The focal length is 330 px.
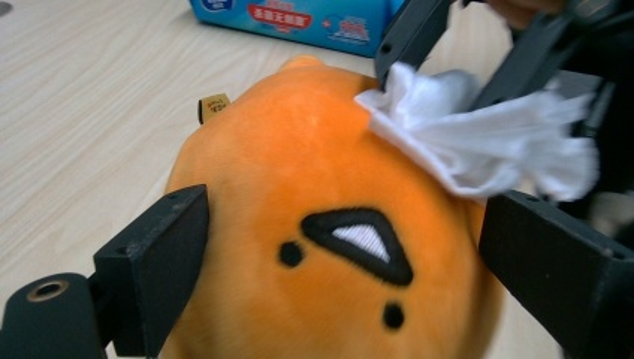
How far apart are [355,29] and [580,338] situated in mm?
279

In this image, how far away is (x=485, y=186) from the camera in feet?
0.281

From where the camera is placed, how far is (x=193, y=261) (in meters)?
0.082

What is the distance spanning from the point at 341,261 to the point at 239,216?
0.103 feet

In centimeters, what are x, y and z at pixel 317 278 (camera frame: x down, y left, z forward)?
(2.8, 0.0, 9.0)

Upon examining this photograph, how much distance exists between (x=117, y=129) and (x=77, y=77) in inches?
3.23

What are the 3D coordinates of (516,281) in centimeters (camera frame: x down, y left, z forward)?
(2.5, -4.9, 7.8)

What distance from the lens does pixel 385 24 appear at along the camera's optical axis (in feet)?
0.924

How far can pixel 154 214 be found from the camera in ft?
0.242

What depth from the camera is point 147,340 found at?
0.064m

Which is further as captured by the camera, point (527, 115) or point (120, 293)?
point (527, 115)

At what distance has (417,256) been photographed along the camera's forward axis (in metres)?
0.094

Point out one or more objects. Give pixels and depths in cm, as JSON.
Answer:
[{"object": "plush toy", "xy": [299, 172], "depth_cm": 9.9}, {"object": "wipe", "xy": [479, 141], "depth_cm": 9.2}]

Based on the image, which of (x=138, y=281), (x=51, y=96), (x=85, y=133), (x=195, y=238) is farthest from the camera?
(x=51, y=96)

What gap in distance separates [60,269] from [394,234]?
0.168m

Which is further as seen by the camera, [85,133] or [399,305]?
[85,133]

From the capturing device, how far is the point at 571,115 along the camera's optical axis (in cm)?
8.8

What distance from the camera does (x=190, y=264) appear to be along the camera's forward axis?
3.17 inches
